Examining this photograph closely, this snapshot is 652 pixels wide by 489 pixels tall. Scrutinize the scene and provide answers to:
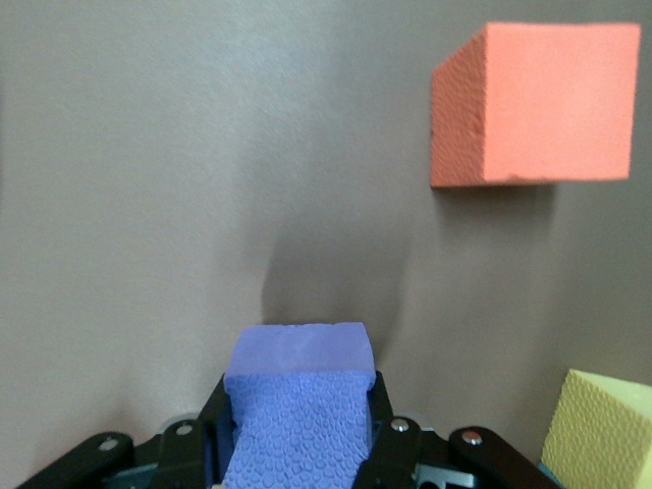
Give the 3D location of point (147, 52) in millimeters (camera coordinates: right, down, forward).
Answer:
(-89, -95, 192)

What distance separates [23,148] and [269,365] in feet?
0.542

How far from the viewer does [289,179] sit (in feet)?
0.670

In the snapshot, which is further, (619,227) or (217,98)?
(619,227)

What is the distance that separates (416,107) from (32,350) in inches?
9.34

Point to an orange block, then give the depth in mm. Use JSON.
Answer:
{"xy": [530, 102], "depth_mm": 150}

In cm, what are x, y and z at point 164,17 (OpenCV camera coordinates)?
(-8.0, -11.2, 19.1)

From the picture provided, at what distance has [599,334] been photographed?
22.8 centimetres

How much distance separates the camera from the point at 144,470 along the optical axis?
103mm

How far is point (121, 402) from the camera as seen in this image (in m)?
0.210

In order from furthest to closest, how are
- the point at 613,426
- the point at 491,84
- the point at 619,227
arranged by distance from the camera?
1. the point at 619,227
2. the point at 613,426
3. the point at 491,84

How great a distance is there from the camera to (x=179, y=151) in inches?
7.81

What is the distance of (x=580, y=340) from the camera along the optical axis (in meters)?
0.227

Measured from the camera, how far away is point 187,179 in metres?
0.200

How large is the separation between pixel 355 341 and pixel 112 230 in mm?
135

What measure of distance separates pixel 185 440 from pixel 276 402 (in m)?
0.036

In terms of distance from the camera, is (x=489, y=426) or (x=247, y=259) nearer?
(x=247, y=259)

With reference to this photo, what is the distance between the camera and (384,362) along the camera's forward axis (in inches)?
8.64
